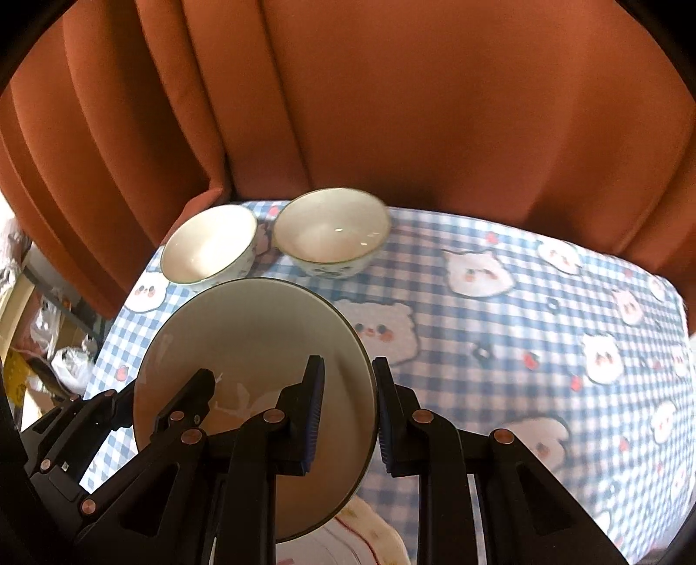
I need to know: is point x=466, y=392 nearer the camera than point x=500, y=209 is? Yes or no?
Yes
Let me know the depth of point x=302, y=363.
13.3 cm
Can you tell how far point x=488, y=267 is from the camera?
32.5 cm
